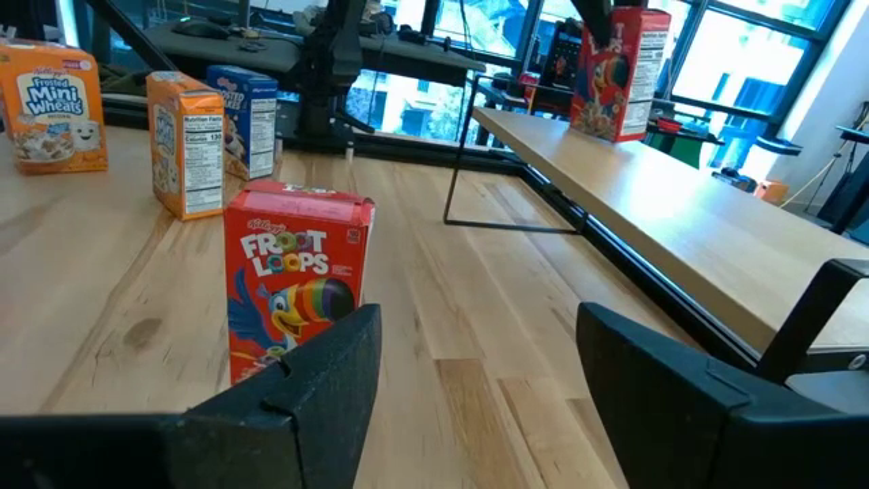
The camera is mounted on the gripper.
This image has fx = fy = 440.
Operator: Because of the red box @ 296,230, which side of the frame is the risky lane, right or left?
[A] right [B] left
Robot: B
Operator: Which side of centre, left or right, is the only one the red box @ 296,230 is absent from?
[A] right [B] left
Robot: A
